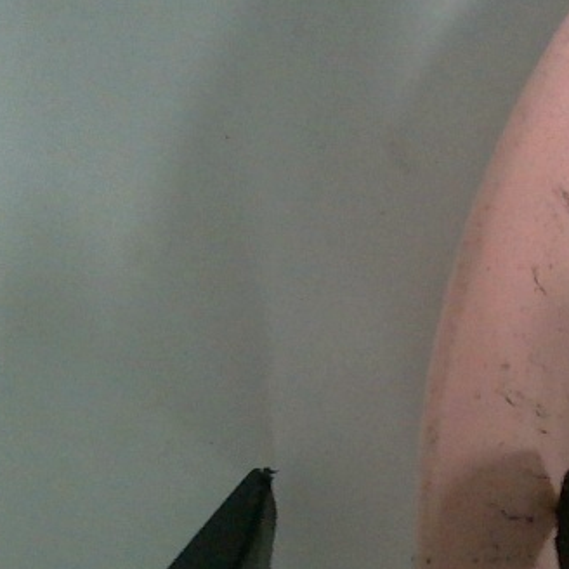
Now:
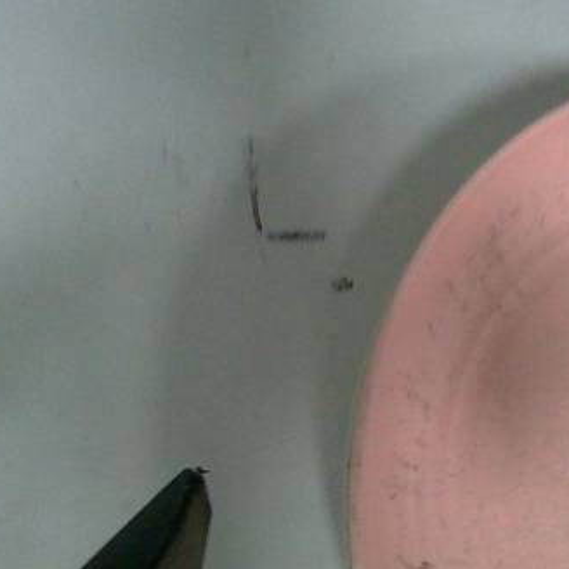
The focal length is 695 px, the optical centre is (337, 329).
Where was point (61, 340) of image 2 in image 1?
out of view
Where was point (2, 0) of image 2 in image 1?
out of view
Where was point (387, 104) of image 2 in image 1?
out of view
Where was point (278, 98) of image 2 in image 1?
out of view
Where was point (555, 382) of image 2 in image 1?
out of view
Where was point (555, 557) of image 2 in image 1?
out of view
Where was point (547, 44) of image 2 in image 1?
out of view
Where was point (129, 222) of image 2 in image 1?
out of view
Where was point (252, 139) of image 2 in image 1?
out of view
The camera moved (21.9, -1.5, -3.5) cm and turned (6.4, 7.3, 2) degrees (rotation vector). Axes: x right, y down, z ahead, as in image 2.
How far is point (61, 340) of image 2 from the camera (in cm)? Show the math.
In image 1: out of view, so can't triangulate
Depth ~ 17.7 cm
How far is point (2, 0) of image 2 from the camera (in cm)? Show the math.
In image 1: out of view, so can't triangulate
Depth ~ 18.7 cm
